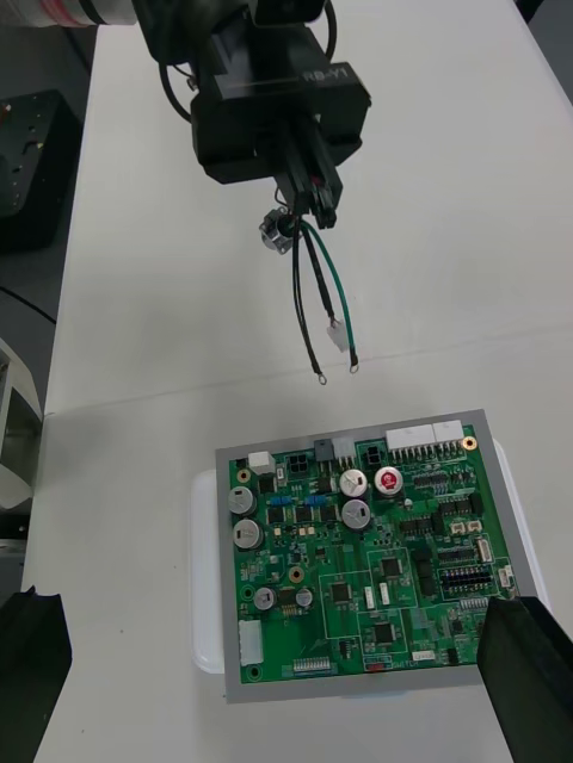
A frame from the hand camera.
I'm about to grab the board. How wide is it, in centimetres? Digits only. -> 16.9
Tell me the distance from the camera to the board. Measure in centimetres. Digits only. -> 28.1
